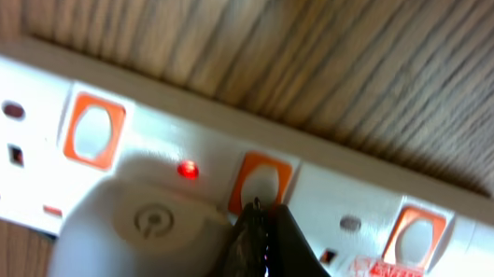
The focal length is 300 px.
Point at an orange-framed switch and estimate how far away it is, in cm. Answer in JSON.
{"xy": [87, 103], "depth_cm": 9.0}
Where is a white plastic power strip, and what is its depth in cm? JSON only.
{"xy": [372, 210], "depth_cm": 9.6}
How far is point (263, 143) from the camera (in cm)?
9.5
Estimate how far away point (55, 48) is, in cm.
10.1
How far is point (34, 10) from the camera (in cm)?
10.0
